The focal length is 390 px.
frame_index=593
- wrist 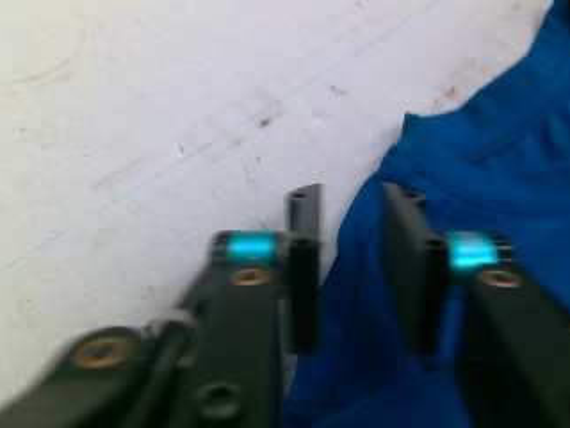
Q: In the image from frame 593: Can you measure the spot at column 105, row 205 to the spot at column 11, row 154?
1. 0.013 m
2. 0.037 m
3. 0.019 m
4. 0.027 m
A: 2
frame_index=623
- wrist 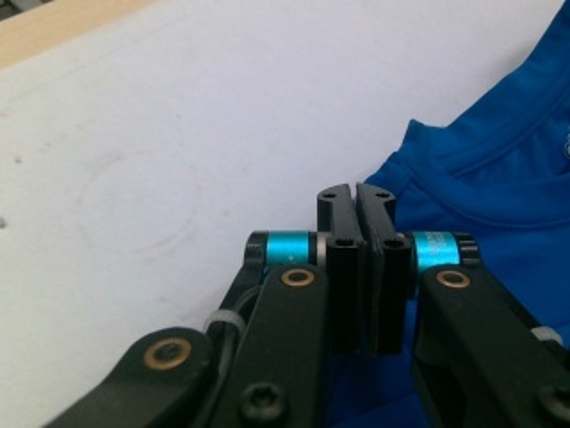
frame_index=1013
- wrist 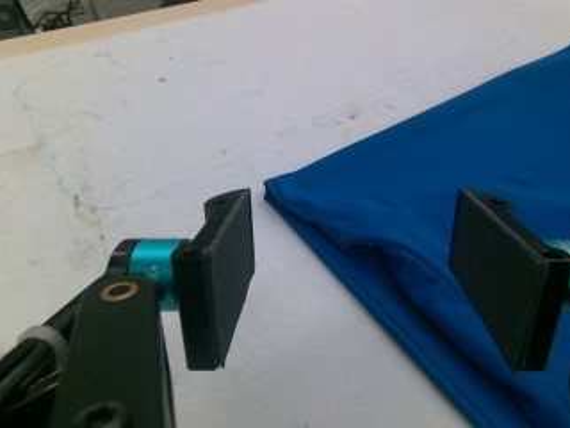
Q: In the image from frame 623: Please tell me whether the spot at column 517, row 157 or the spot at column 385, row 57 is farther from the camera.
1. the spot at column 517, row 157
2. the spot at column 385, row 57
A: 2
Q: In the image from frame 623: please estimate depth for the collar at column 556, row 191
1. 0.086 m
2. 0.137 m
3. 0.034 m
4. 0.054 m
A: 2
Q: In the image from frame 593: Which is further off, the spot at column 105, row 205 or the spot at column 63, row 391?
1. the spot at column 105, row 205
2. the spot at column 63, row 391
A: 1
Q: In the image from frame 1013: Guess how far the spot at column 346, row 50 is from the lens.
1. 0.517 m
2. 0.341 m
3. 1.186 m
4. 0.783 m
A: 2
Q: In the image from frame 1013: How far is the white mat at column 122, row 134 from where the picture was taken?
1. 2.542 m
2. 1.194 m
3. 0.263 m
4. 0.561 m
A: 3
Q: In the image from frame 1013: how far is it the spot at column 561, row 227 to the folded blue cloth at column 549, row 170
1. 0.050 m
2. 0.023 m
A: 1
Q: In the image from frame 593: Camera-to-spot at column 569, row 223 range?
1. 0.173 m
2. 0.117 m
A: 2
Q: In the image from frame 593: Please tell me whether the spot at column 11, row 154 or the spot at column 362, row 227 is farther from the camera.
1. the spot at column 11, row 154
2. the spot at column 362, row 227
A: 1
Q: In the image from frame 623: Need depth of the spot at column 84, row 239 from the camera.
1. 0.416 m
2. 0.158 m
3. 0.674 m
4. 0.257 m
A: 2
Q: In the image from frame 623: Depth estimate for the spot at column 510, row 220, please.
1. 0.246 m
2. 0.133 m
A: 2
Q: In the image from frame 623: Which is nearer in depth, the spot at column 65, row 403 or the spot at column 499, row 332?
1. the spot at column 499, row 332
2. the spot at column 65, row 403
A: 1
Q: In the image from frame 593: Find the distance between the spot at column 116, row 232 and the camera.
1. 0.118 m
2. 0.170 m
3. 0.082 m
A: 1
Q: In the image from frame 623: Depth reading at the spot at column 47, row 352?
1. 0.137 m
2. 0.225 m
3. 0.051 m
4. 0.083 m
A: 1
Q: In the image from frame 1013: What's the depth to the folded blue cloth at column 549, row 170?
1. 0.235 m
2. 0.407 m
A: 1
